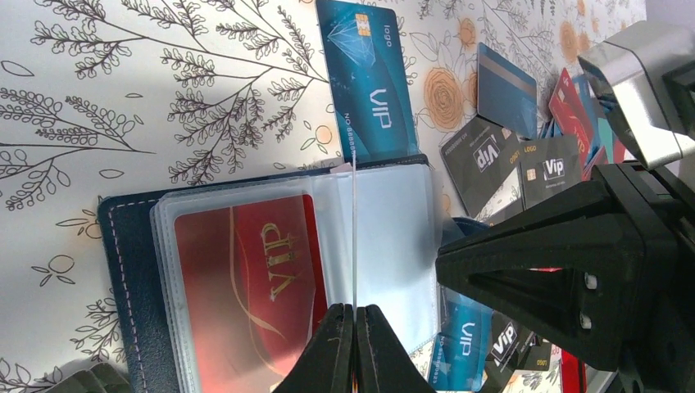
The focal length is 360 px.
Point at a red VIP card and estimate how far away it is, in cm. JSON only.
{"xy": [247, 245], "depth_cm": 12.9}
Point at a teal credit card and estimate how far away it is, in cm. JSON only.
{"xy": [361, 38], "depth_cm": 18.1}
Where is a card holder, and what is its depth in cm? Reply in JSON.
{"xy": [124, 210], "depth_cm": 11.4}
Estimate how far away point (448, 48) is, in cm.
22.6
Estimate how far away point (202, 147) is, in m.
0.133
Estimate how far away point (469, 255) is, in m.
0.163
